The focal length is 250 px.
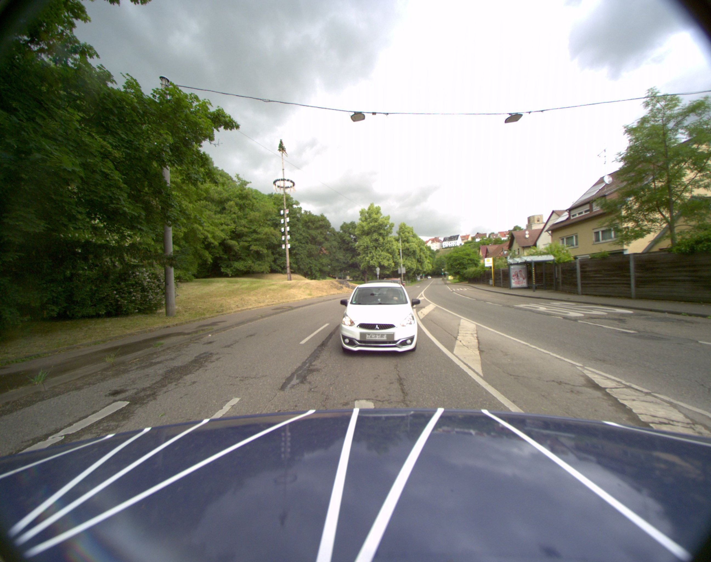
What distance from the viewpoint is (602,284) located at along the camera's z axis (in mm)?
12934

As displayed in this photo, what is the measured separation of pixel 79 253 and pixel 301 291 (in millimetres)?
17595

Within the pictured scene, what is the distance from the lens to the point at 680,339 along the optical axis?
595cm

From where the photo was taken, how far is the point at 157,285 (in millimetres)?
11341

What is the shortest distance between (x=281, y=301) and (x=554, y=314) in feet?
50.1

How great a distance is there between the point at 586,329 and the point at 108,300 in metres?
18.2

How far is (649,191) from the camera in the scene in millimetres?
10475

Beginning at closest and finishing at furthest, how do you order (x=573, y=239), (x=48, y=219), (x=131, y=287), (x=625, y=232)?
(x=48, y=219) < (x=131, y=287) < (x=625, y=232) < (x=573, y=239)

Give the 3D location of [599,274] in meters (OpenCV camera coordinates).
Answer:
(12.72, -0.51, 13.10)

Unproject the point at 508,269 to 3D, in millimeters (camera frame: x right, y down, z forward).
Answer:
(15467, -1413, 25439)

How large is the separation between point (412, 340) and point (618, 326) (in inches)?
292

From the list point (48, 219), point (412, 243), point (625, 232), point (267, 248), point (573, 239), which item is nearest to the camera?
point (48, 219)

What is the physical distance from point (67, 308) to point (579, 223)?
38076mm

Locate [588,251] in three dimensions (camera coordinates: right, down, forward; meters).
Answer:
(23.69, -3.32, 25.50)

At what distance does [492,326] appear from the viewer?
8.52 meters

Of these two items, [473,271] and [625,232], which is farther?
[473,271]

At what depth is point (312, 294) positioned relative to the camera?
924 inches

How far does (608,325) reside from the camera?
7.87 metres

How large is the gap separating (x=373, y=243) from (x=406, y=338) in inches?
1616

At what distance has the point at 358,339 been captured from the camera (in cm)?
482

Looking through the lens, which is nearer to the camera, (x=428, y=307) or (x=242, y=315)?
(x=242, y=315)

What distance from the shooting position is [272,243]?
44.1 m

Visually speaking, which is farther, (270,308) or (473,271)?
(473,271)
